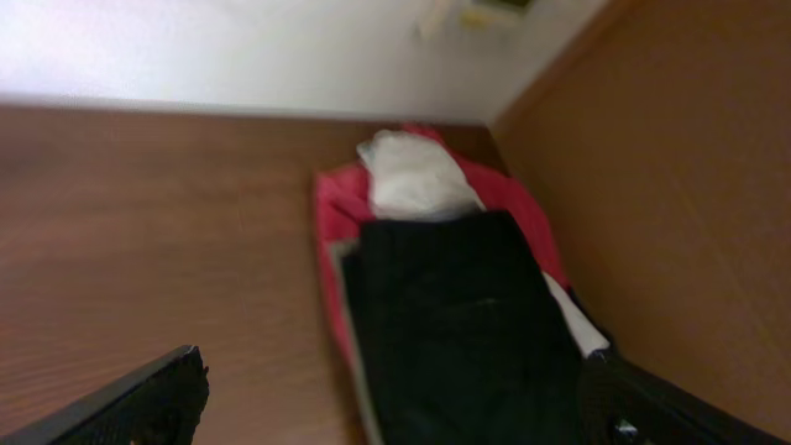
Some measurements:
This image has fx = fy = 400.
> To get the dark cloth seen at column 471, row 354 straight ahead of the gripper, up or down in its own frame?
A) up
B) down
B
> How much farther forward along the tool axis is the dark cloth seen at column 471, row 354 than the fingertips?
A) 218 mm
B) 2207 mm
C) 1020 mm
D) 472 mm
A
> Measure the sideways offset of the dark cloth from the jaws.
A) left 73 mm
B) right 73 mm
B
